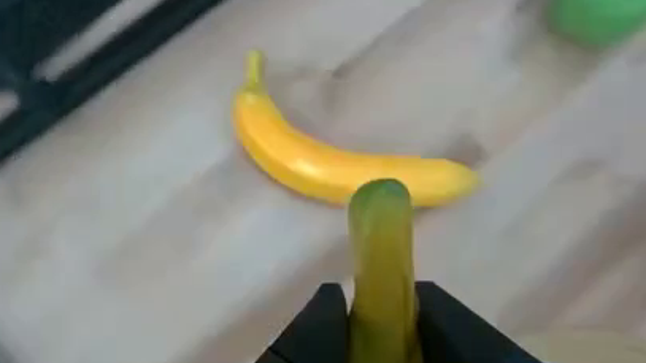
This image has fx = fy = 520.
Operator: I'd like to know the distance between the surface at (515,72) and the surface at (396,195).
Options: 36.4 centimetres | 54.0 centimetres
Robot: 36.4 centimetres
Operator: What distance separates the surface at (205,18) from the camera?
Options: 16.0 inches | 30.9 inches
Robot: 16.0 inches
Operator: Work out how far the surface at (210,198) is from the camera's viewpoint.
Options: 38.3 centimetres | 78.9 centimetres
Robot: 38.3 centimetres
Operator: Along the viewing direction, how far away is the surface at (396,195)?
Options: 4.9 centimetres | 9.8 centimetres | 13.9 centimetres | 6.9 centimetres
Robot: 9.8 centimetres
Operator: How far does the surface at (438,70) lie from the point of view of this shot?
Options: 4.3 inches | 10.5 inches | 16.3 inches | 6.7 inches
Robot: 16.3 inches
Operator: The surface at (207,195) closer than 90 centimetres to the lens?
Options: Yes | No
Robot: Yes
